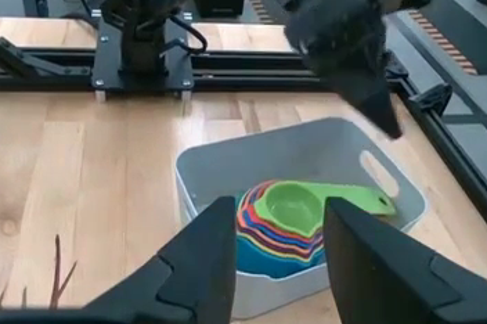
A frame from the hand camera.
1. need the TCP aimed at the measuring cups at pixel [281, 230], camera frame up or down?
down
